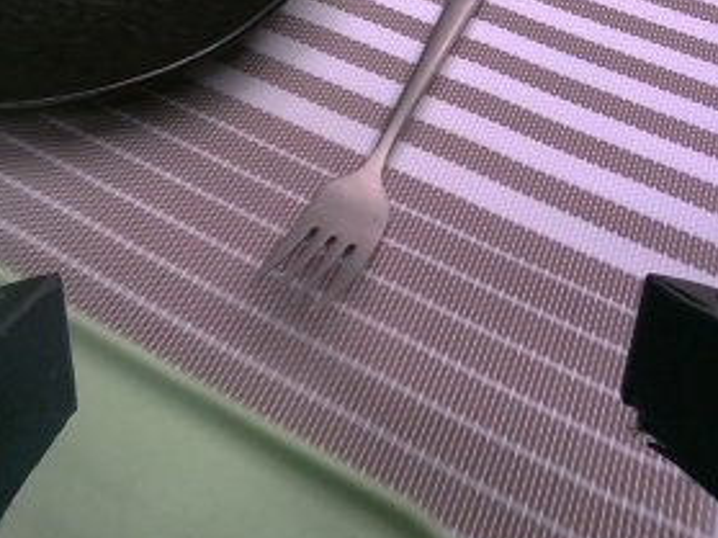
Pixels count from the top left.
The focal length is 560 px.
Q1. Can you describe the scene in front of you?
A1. A metal fork lies on a brown and white striped woven mat, with its tines pointing towards the lower left. Part of a dark, round-edged object is at the top left, and a flat green surface with a raised edge fills the bottom left. The dark tips of my gripper show at the left and right edges.

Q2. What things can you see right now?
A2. I can see a fork, a striped mat, part of a dark rounded dish or pan, a green item with a raised edge, and my gripper's fingers.

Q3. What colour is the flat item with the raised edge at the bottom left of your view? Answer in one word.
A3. Green

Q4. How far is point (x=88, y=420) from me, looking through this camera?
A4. 12.7 centimeters

